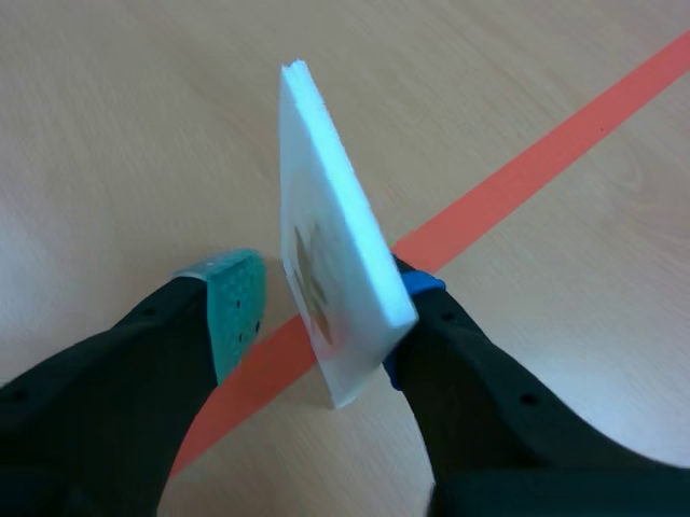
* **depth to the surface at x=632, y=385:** 19 centimeters
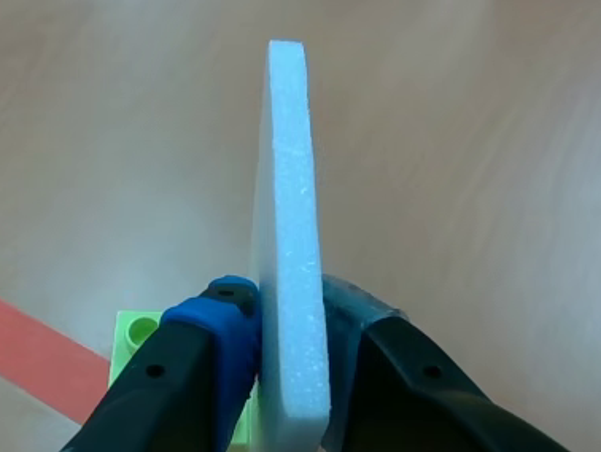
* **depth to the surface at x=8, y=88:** 26 centimeters
